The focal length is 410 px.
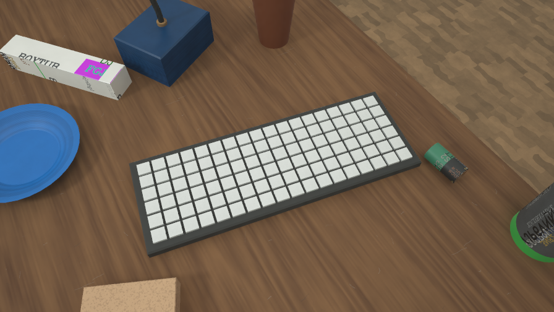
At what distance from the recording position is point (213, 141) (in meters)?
0.54

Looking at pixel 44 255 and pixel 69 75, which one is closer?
pixel 44 255

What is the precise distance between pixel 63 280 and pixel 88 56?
32.2cm

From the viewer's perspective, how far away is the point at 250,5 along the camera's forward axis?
0.72m

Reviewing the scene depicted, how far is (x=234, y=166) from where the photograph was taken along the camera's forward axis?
1.706 feet

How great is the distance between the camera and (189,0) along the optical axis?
72.5 centimetres

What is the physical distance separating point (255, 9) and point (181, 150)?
241 millimetres

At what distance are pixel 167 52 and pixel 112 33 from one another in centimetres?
17.2

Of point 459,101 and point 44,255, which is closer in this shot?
point 44,255

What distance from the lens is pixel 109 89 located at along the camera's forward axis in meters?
0.58

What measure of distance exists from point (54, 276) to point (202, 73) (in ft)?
1.12

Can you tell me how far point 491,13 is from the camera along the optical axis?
187.8 centimetres

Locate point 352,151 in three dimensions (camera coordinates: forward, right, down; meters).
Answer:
(0.532, 0.099, -0.005)

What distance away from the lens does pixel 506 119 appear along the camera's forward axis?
1.54 meters

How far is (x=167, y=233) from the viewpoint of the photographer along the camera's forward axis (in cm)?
47.4

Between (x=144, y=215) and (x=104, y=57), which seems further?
(x=104, y=57)

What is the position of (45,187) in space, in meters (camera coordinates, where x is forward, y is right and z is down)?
(0.499, -0.284, 0.038)
